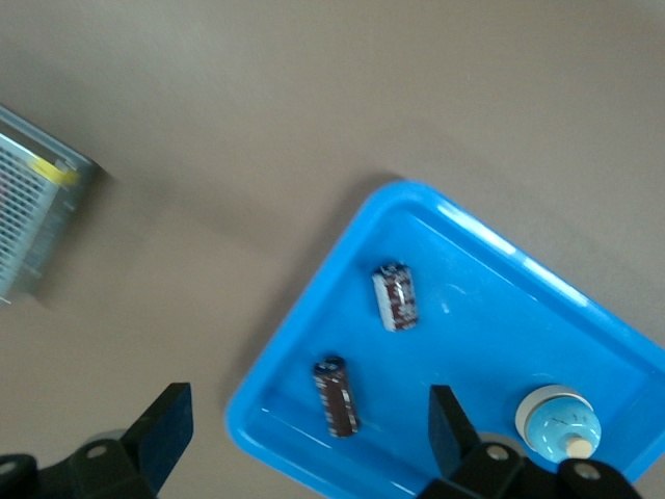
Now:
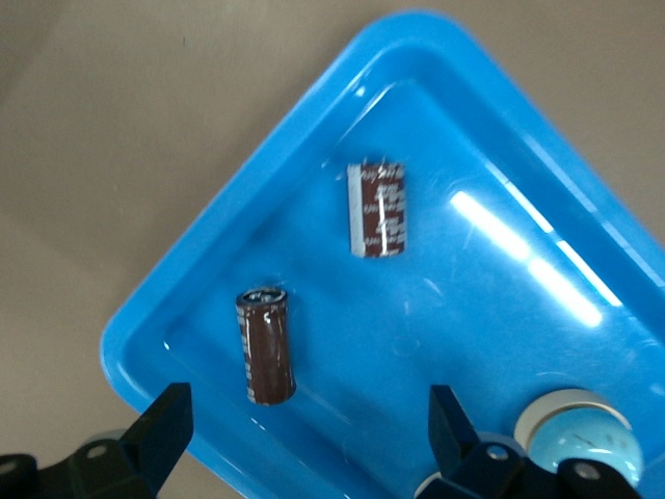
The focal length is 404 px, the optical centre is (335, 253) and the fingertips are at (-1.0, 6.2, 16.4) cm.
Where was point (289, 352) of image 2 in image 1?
[352, 400]
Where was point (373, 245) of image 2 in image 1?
[399, 323]
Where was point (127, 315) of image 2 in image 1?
[243, 396]
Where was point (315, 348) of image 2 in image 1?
[368, 392]
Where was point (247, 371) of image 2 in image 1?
[328, 417]
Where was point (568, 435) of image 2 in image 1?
[550, 418]
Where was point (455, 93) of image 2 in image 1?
[433, 219]
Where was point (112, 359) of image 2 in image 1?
[236, 427]
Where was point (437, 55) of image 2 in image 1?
[418, 205]
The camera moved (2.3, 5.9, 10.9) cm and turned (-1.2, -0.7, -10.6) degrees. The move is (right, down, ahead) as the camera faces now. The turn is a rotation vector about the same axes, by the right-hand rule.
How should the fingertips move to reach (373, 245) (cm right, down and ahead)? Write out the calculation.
Same point in image 1: (399, 323)
Lens distortion: small
Corrected for the turn = (399, 323) rotated by (1.2, 0.7, 10.6) degrees = (391, 325)
Shift in y = 325 - 245 = 80 px
Pixels from centre = 325 - 253 = 72 px
Depth = (focal length · move down - pixels from centre · move ahead) / shift = (404 · 5.9 - 72 · 10.9) / 80 = (2383.6 - 784.8) / 80 = 1598.8 / 80 = 20.0 cm
Right of the camera = (x - centre x) · depth / focal length = (373 - 335) · 20.0 / 404 = 1.9 cm
Down from the camera = (y - centre y) · depth / focal length = (245 - 253) · 20.0 / 404 = -0.4 cm
From the fingertips = (right, down, depth) - fingertips = (1.9, -0.4, 20.0) - (-1.0, 6.2, 16.4) = (2.9, -6.6, 3.6) cm
Would closing now pinch that exact spot? no
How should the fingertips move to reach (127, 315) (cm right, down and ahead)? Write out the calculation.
Same point in image 1: (243, 396)
Lens distortion: small
Corrected for the turn = (243, 396) rotated by (1.2, 0.7, 10.6) degrees = (225, 368)
Shift in x = 225 - 127 = 98 px
Pixels from centre = 225 - 335 = -110 px
Depth = (focal length · move right - pixels from centre · move ahead) / shift = (404 · 2.3 - (-110) · 10.9) / 98 = (929.2 - (-1199)) / 98 = 2128.2 / 98 = 21.7 cm
Right of the camera = (x - centre x) · depth / focal length = (127 - 335) · 21.7 / 404 = -11.2 cm
Down from the camera = (y - centre y) · depth / focal length = (315 - 253) · 21.7 / 404 = 3.3 cm
From the fingertips = (right, down, depth) - fingertips = (-11.2, 3.3, 21.7) - (-1.0, 6.2, 16.4) = (-10.2, -2.9, 5.3) cm
Would closing now pinch that exact spot? no
